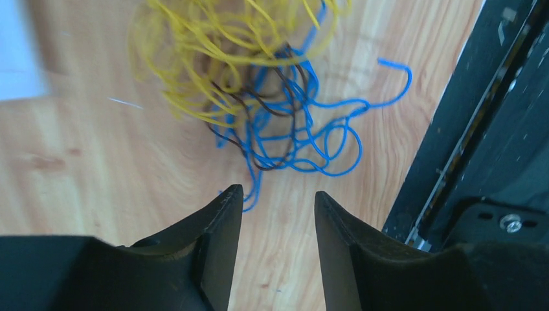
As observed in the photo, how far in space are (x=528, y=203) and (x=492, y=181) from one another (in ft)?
0.11

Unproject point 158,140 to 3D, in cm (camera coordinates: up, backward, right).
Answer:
(1.4, -20.9, -9.1)

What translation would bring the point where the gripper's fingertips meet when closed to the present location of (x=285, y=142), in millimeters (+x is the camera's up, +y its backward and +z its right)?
(30, -55, 5)

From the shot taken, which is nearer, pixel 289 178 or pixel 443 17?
pixel 443 17

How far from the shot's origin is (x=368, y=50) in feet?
0.56

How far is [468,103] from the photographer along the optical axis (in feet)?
0.65

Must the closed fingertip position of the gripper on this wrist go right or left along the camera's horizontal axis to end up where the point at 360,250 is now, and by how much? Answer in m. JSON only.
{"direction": "right", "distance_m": 0.021}

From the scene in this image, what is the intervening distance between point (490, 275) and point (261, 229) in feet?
0.73

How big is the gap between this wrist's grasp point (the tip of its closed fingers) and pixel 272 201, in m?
0.08

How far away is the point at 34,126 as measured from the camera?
0.21 meters

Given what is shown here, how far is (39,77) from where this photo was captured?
0.16 m

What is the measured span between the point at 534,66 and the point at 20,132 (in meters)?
0.36

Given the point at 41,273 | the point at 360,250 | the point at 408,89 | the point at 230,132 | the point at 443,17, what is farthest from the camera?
the point at 230,132

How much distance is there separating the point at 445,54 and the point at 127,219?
0.915 ft

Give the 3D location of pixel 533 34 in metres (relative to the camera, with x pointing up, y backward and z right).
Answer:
(0.075, -0.166, 0.153)

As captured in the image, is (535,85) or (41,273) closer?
(41,273)

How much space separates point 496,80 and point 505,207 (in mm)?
100

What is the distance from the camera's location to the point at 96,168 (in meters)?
0.23

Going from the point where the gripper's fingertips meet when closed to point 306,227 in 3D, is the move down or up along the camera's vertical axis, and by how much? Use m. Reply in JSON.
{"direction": "down", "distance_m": 0.041}

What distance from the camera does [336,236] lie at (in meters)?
0.09

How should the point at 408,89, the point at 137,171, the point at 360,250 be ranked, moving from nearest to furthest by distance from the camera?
1. the point at 360,250
2. the point at 408,89
3. the point at 137,171

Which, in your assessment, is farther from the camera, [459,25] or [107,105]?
[107,105]

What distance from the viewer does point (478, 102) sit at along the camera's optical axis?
7.73 inches

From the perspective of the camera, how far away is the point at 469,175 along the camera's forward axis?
208mm

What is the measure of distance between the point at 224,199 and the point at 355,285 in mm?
69

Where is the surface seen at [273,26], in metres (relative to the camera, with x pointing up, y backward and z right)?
(0.078, -0.166, -0.004)

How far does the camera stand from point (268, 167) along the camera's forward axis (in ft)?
0.70
